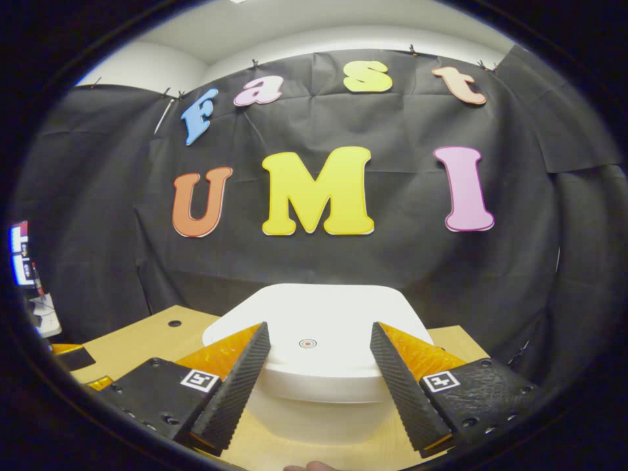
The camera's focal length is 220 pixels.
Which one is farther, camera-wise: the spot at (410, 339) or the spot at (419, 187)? The spot at (419, 187) sits farther back.
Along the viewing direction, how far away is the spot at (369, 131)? That's 597 mm.
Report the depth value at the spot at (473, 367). Close to 57 mm.
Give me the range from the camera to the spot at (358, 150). That's 600 mm.
